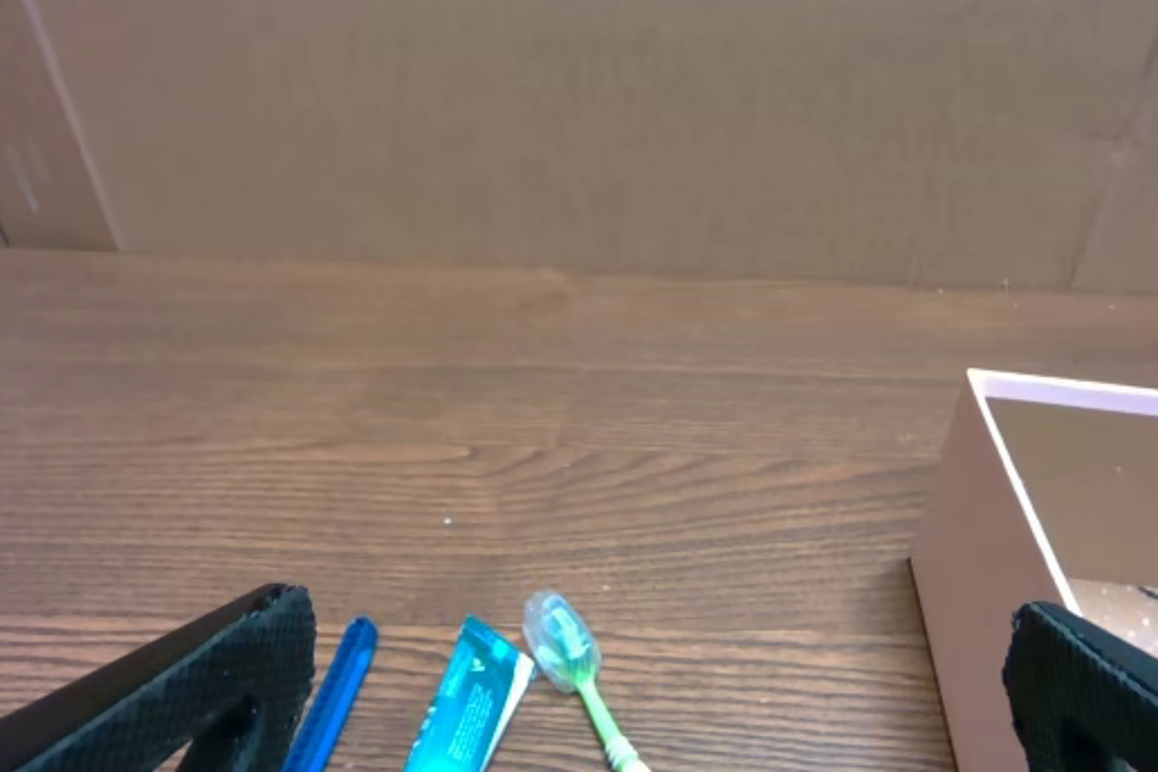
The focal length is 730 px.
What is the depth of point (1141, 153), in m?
0.564
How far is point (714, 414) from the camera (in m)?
0.436
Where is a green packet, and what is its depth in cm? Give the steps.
Location: (488, 678)
Endpoints: (439, 693), (507, 721)
Size in the image = sqrt((507 - 439)^2 + (721 - 693)^2) = 74 px
True size ≈ 2.6 cm
Distance = focal length * true size / size in the image = 730 * 2.6 / 74 = 25.6 cm
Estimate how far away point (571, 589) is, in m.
0.315
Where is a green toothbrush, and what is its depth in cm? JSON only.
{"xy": [557, 636], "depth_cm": 26.8}
